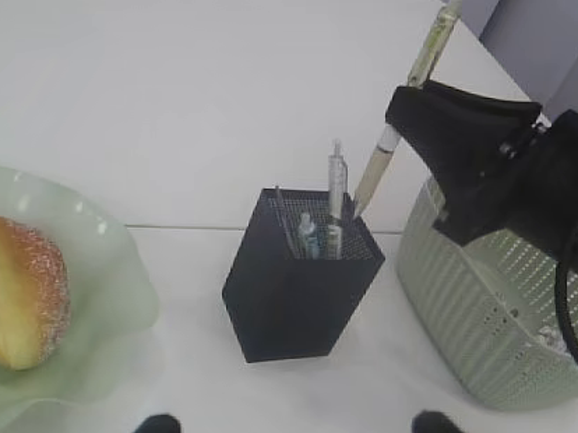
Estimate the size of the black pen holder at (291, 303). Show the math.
True size ≈ 11.8 cm
Edge pixels: (269, 359), (327, 212)
Size in pixels = sqrt((327 - 269)^2 + (359 - 212)^2) = 158 px
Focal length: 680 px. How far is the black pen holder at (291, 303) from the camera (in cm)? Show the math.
Distance = focal length * true size / size in pixels = 680 * 11.8 / 158 = 50.8 cm
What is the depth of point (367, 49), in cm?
97.6
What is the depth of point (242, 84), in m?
0.79
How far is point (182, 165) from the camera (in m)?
0.65
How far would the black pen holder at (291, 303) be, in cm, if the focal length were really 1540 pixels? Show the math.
Distance = focal length * true size / size in pixels = 1540 * 11.8 / 158 = 115.0 cm
